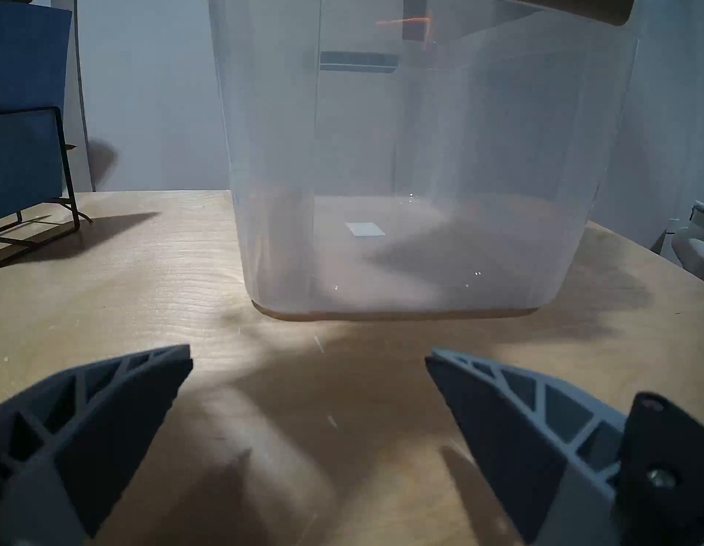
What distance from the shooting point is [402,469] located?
0.14 metres

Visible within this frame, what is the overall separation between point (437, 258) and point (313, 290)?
7.9 centimetres

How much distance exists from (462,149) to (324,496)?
6.78 inches

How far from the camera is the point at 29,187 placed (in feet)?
1.01

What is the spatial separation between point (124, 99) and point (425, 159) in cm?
159.0

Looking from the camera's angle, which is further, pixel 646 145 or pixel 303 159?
pixel 646 145

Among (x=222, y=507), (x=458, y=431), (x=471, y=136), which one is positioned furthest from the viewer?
(x=471, y=136)

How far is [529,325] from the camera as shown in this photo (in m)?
0.24

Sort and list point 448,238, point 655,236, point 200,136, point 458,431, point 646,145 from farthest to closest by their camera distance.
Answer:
point 655,236
point 646,145
point 200,136
point 448,238
point 458,431

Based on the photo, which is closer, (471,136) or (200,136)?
(471,136)

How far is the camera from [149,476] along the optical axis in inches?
4.92

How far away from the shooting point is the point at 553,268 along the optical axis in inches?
9.56

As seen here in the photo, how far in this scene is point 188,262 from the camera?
0.30 meters

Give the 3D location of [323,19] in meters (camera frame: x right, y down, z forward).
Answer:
(-0.011, -0.111, 0.144)

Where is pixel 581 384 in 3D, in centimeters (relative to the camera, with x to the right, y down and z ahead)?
(12.6, 6.1, 19.2)

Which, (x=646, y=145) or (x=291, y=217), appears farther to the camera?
(x=646, y=145)

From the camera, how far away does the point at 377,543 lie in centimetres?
11.4

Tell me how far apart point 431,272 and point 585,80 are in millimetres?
139

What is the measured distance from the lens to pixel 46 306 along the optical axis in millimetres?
223

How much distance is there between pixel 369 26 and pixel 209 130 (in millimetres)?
1465

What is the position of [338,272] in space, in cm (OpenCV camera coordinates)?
(-0.7, 0.0, 21.7)

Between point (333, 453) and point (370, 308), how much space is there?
0.345ft

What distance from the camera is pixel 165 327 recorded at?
0.21 m
